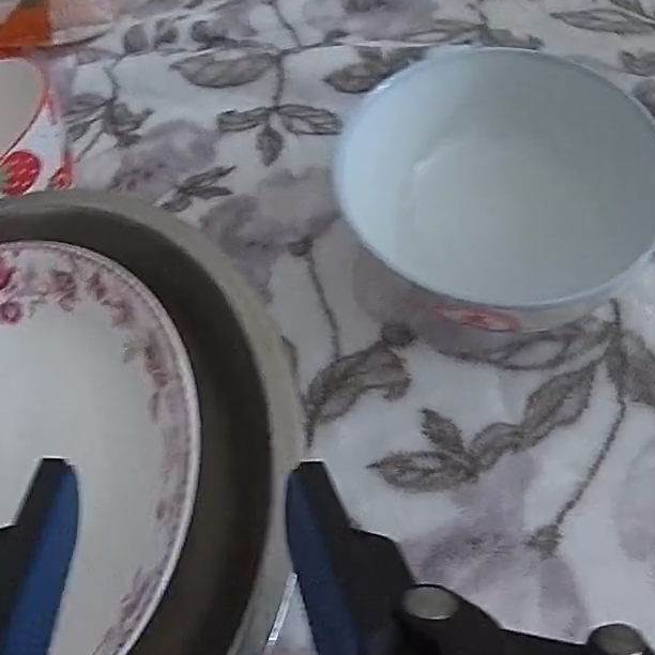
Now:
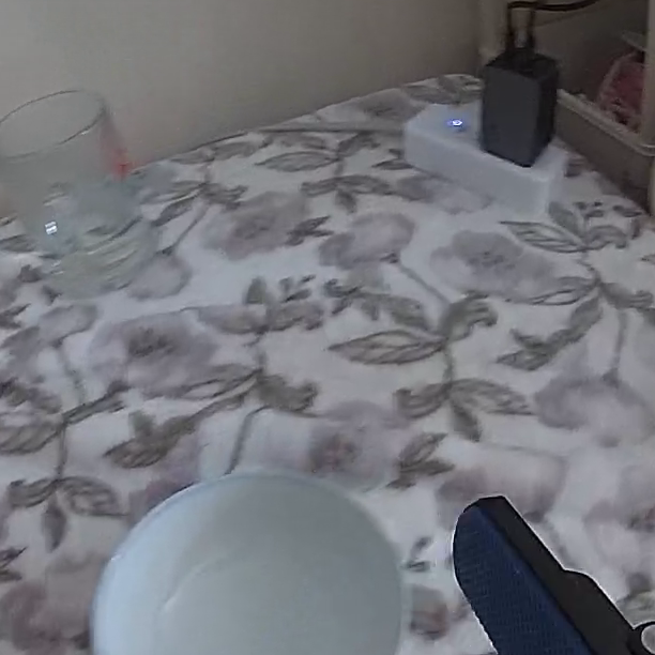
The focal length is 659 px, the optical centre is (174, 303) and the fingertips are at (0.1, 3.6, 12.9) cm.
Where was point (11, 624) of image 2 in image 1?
[216, 236]
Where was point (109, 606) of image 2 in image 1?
[352, 158]
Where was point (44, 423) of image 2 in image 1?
[260, 55]
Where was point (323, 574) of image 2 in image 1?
[577, 159]
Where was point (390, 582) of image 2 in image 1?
[654, 161]
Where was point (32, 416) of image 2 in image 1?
[247, 52]
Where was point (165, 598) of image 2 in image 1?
[416, 160]
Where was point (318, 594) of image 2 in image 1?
[572, 182]
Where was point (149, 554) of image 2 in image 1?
[397, 118]
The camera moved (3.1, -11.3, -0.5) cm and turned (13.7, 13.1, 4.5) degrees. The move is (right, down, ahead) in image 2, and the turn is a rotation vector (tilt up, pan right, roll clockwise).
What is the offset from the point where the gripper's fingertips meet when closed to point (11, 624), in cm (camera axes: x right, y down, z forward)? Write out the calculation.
Match in image 1: (216, 236)
Lens distortion: too large to triangulate
Depth ≈ 27.9 cm
Right of the camera ≈ -7.7 cm
Down from the camera ≈ 15.2 cm
Offset = (right, down, depth) - fingertips = (-7.7, 15.2, 27.9) - (0.1, 3.6, 12.9) = (-7.8, 11.6, 15.0) cm
Between the fingers? no
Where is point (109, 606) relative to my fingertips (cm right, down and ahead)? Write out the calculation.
Match in image 1: (352, 158)
Lens distortion: too large to triangulate
Depth ≈ 22.6 cm
Right of the camera ≈ -2.4 cm
Down from the camera ≈ 11.3 cm
Offset = (right, down, depth) - fingertips = (-2.4, 11.3, 22.6) - (0.1, 3.6, 12.9) = (-2.5, 7.7, 9.7) cm
Between the fingers? no
